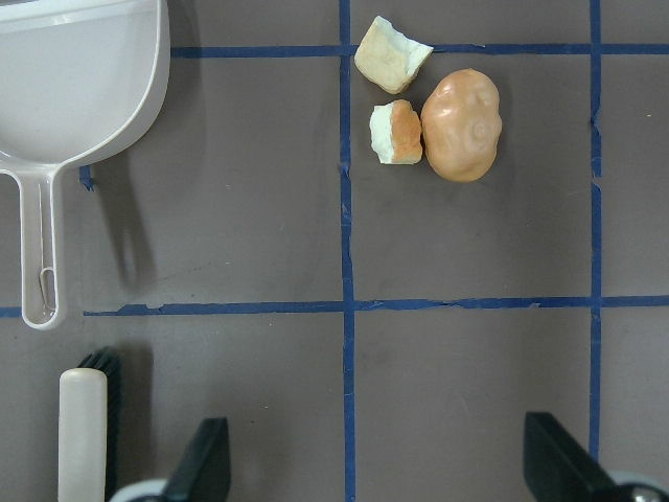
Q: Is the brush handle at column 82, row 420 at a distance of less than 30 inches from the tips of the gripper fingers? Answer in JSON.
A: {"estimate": true}
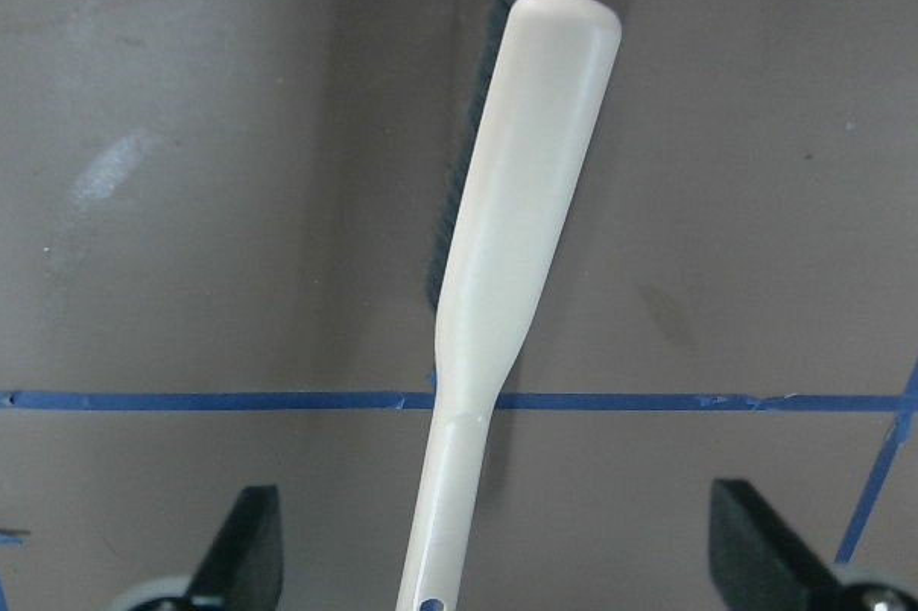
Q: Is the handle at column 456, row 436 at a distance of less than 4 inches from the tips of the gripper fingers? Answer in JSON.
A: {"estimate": false}
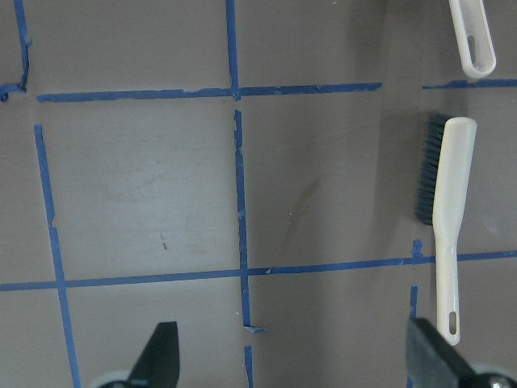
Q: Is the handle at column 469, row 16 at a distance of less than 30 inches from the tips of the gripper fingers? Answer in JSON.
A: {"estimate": true}
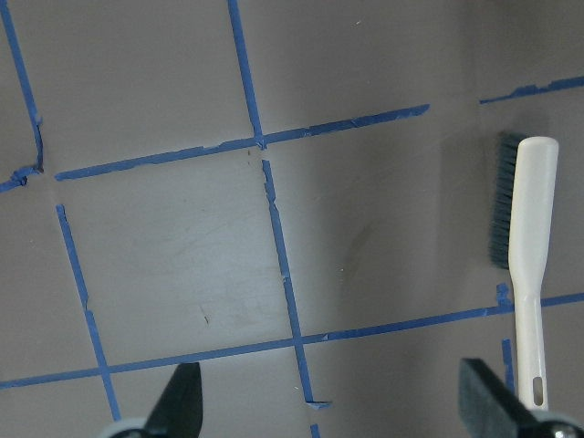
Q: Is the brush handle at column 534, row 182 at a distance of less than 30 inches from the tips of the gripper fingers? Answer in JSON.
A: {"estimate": true}
